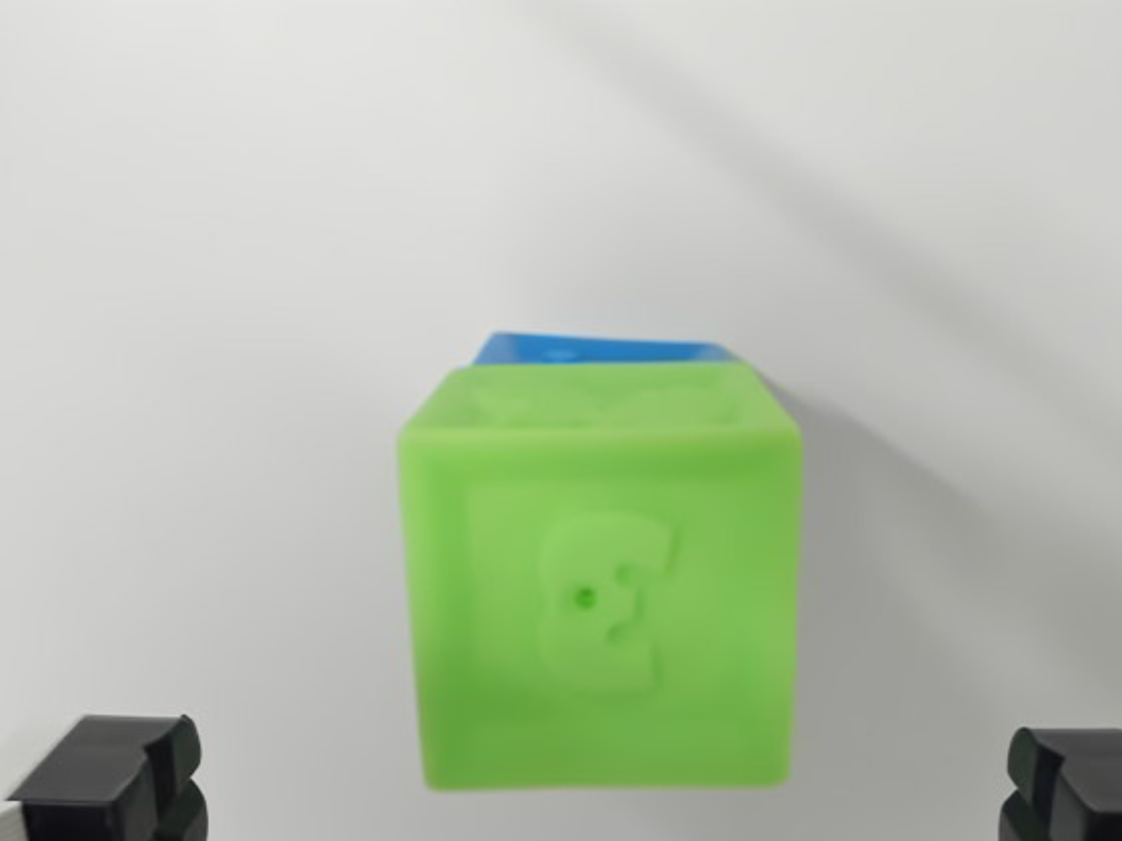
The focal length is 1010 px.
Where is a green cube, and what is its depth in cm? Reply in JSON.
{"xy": [602, 511], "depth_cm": 13.6}
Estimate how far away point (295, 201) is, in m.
0.222
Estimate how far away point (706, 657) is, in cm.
14.2
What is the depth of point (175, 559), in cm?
24.5
